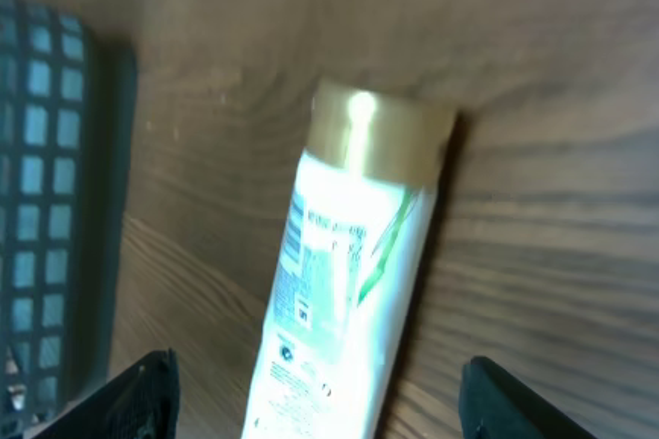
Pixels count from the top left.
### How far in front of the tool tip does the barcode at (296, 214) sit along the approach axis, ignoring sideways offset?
Around 3.6 inches.

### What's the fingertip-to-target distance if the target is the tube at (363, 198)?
Around 3.0 inches.

